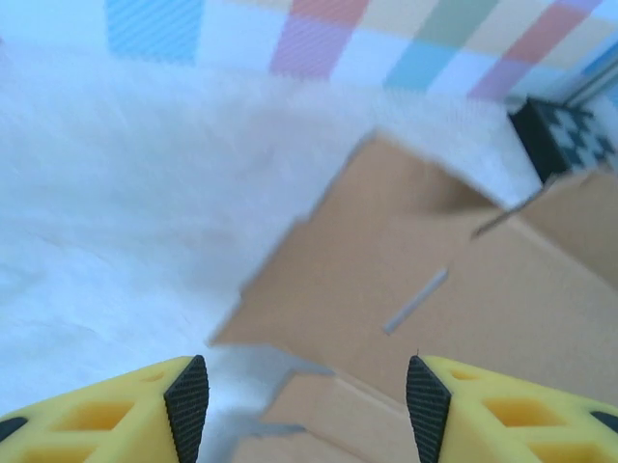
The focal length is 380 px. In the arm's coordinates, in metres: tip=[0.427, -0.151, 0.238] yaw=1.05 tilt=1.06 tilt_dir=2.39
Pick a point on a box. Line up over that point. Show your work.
Box: at (407, 264)
Spot straight below the gripper: (187, 437)
Error right in the image ≈ 0.092 m
Error up in the image ≈ 0.081 m
Image right, in the arm's axes = (cos(yaw), sin(yaw)) = (cos(1.05), sin(1.05)) = (0.498, 0.867)
Image up, in the arm's axes = (-sin(yaw), cos(yaw)) = (-0.867, 0.498)
Move = error right × image right + error up × image up = 0.092 × (0.498, 0.867) + 0.081 × (-0.867, 0.498) = (-0.024, 0.120) m
New position = tip + move = (0.427, -0.151) + (-0.024, 0.120) = (0.403, -0.031) m
Length of the move = √((-0.024)² + 0.120²) = 0.122 m
Lined up before the move (within 0.02 m)? 0.122 ≥ 0.02, so no
